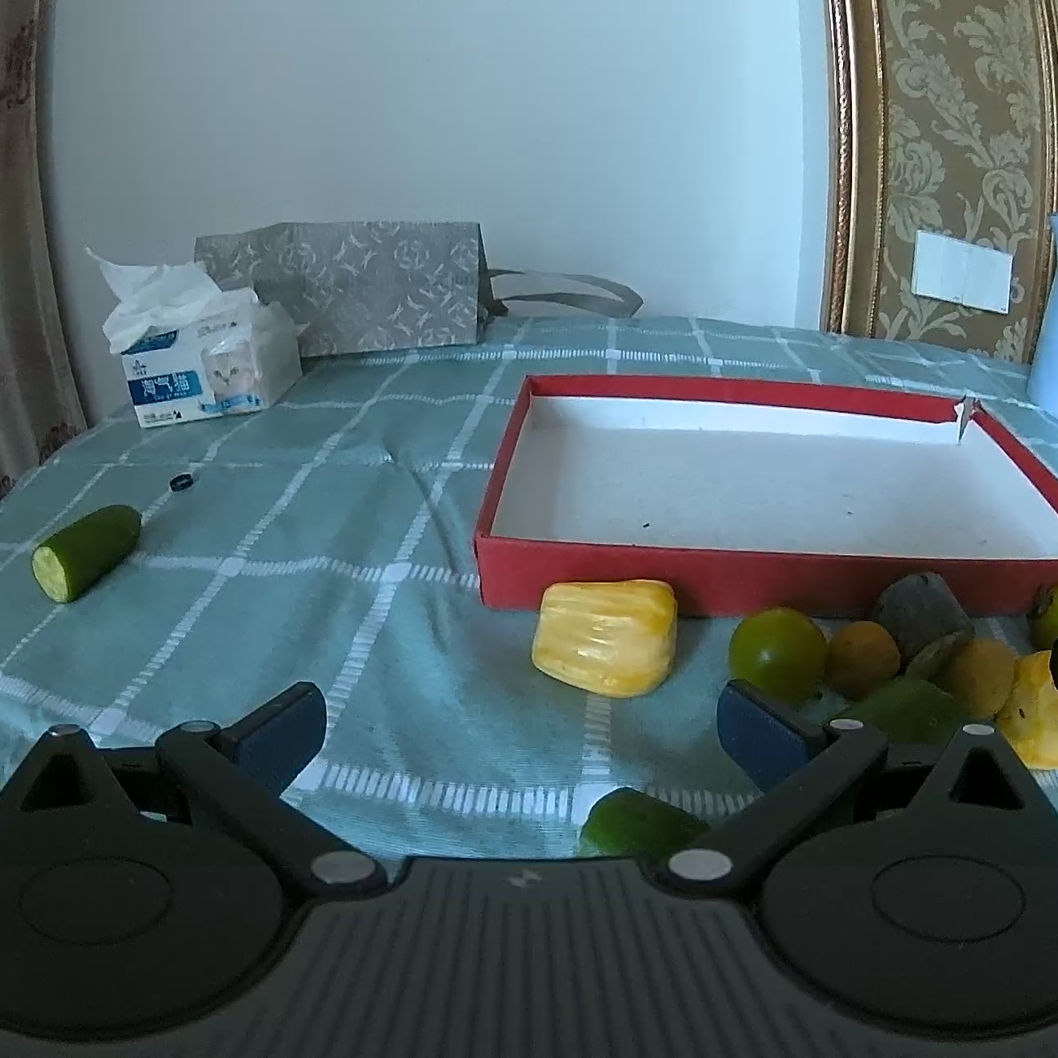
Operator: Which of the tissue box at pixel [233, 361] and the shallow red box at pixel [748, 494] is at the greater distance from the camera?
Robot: the tissue box
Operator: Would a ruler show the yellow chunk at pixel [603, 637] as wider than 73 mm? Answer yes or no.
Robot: no
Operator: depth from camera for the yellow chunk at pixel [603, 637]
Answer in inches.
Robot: approx. 7.9 in
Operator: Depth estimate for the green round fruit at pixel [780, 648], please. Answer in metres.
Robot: approx. 0.180 m
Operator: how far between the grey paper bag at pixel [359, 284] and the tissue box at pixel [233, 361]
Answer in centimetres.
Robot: approx. 15.8 cm
